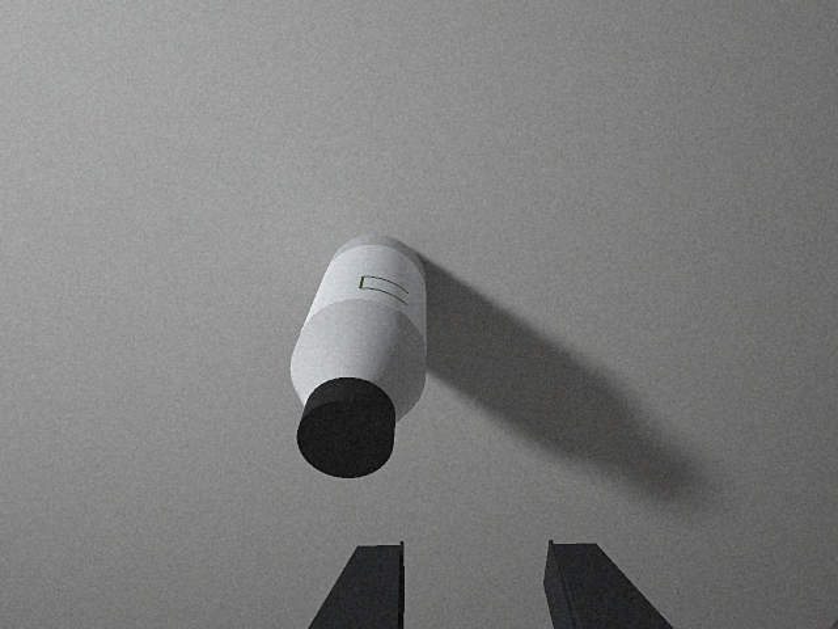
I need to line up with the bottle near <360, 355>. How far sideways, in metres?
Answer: 0.030 m to the left.
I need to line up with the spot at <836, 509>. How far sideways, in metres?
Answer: 0.248 m to the right.
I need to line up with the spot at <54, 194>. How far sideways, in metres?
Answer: 0.182 m to the left.
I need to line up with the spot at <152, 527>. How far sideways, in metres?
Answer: 0.179 m to the left.
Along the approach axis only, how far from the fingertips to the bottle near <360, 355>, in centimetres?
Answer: 8.3 cm.
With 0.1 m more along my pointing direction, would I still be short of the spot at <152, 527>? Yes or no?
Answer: Yes.
